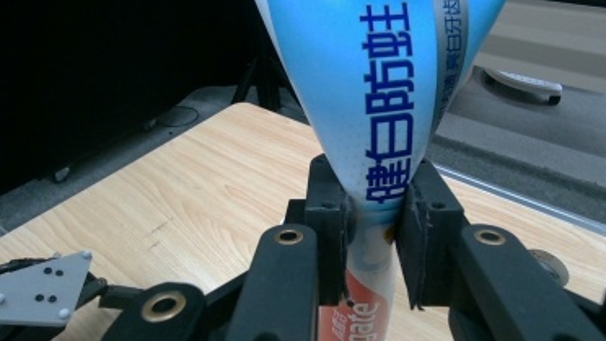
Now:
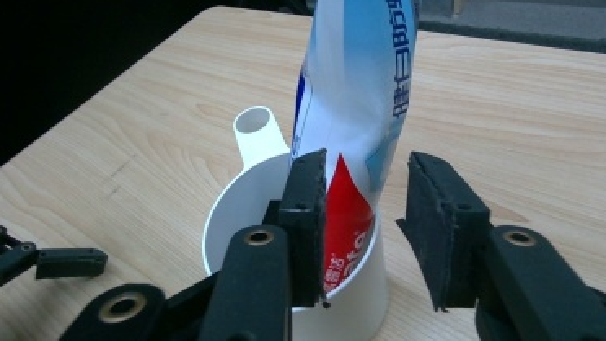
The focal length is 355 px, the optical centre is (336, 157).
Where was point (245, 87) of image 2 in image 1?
[264, 178]
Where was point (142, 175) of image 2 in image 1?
[178, 236]
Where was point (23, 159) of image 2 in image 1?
[73, 203]
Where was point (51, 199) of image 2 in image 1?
[99, 243]
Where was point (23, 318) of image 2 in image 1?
[76, 338]
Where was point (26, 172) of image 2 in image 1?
[77, 216]
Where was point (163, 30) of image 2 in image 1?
[173, 89]
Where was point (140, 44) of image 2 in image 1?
[149, 98]
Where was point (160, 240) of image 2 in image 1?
hidden
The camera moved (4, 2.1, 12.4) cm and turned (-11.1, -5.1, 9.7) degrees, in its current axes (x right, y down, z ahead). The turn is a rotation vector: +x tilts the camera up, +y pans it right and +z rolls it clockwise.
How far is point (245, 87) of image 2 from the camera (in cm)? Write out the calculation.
Same point in image 1: (264, 178)
Lens distortion: small
Without the rotation = (264, 178) rotated by (11.1, 5.1, -9.7) degrees = (295, 119)
Parallax in x = 295 - 245 = 50 px
Pixels from centre = 295 - 336 = -41 px
Depth = (focal length * move right - pixels from centre * move ahead) / parallax = (355 * 4 - (-41) * 12.4) / 50 = (1420 - (-508.4)) / 50 = 1928.4 / 50 = 38.6 cm
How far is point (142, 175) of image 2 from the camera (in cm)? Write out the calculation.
Same point in image 1: (178, 236)
Lens distortion: small
Without the rotation = (178, 236) rotated by (11.1, 5.1, -9.7) degrees = (227, 186)
Parallax in x = 227 - 142 = 85 px
Pixels from centre = 227 - 336 = -109 px
Depth = (focal length * move right - pixels from centre * move ahead) / parallax = (355 * 4 - (-109) * 12.4) / 85 = (1420 - (-1351.6)) / 85 = 2771.6 / 85 = 32.6 cm
